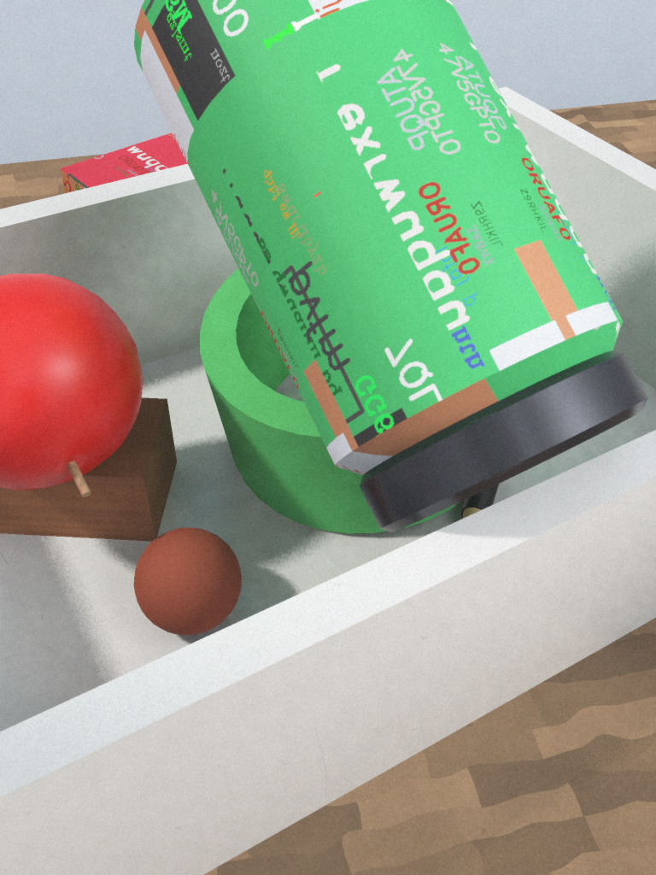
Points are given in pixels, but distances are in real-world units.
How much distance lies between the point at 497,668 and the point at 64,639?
0.124m

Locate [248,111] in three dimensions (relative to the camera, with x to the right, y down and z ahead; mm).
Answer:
(-17, -70, 188)

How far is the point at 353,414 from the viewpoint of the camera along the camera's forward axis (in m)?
0.188

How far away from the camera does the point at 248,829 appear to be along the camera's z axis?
20.9 centimetres

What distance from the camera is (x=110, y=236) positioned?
308 mm

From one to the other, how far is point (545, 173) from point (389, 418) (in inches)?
8.37

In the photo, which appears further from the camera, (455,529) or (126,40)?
(126,40)

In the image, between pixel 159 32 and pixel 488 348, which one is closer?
pixel 488 348

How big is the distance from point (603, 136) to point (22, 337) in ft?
1.328

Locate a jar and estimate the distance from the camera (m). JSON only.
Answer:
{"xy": [392, 238], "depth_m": 0.178}

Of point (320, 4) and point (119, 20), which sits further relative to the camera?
point (119, 20)

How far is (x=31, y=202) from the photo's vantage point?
29.8 cm

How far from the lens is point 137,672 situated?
0.548 feet

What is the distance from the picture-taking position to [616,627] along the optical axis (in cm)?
25.5

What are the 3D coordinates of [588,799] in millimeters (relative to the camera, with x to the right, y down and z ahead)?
(67, 93, 226)

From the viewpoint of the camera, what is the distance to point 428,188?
0.178 m

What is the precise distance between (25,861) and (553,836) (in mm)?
127

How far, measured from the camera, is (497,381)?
175 millimetres
